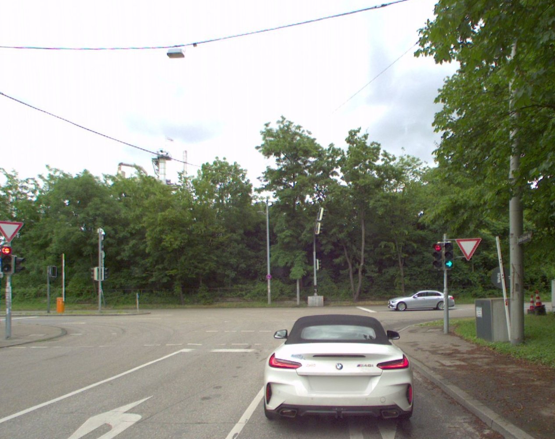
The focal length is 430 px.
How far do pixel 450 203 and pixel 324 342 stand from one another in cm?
1309

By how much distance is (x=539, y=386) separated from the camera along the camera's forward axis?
5765 mm

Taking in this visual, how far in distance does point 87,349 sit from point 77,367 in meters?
3.68

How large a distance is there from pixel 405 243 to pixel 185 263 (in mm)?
21831

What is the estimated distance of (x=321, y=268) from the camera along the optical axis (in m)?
43.4

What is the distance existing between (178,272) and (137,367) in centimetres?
3121

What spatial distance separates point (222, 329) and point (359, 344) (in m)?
13.9

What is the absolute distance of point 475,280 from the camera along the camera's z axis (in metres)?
38.8

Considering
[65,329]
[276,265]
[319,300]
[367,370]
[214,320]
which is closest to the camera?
[367,370]

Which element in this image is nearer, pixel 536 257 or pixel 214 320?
pixel 536 257

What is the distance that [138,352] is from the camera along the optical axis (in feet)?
38.3

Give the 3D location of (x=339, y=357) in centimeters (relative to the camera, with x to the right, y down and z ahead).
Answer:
(69, 151, 455)

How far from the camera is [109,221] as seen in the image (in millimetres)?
44051

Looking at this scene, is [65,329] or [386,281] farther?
[386,281]

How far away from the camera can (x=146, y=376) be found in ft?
26.8

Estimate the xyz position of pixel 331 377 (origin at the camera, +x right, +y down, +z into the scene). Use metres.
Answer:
(0.61, 1.73, 4.52)

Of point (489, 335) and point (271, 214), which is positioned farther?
point (271, 214)

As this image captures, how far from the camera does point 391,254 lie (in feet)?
136

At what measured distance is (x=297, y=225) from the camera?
4667 cm

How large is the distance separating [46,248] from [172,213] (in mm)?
13025

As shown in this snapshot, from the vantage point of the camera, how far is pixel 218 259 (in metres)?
41.0

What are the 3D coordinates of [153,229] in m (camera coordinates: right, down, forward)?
(-10.66, 1.07, 39.06)

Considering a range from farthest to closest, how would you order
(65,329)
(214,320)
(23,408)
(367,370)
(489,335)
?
(214,320) > (65,329) > (489,335) > (23,408) > (367,370)
